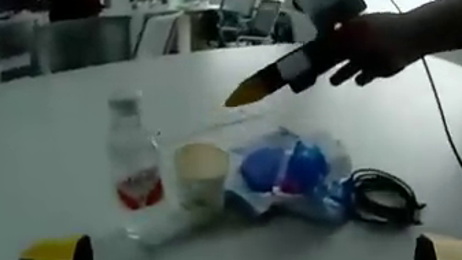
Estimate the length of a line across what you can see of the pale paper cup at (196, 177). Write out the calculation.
Real span ≈ 5.2 cm
Edge pixels: (178, 177), (225, 177)
Span in the image = 225 - 178 = 47 px
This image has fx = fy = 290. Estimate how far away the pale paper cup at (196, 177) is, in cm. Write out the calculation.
Depth = focal length × real span / span in the image = 290 × 5.2 / 47 = 32.1 cm
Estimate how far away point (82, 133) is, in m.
0.483
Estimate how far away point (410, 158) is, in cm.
46.4
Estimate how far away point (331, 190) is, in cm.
37.5
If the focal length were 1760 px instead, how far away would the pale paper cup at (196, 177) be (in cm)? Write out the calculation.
Depth = focal length × real span / span in the image = 1760 × 5.2 / 47 = 194.7 cm
